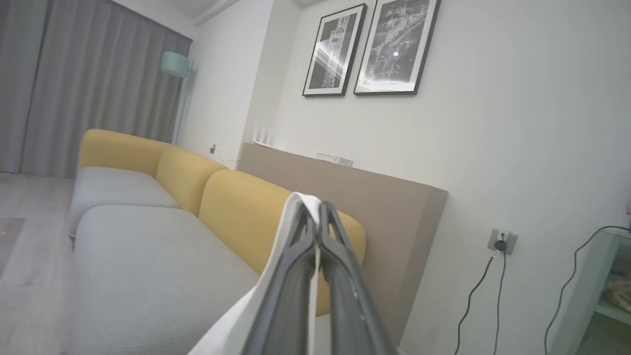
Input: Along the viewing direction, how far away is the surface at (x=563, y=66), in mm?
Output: Close to 869 mm.
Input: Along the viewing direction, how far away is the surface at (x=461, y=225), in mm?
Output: Close to 1057 mm.
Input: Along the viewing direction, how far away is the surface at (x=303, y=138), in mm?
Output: Close to 1864 mm.
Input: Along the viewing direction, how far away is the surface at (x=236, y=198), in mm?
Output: Close to 1343 mm.
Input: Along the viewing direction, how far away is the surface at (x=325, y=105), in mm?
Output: Close to 1743 mm.
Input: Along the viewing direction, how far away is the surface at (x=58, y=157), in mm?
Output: Close to 2622 mm.
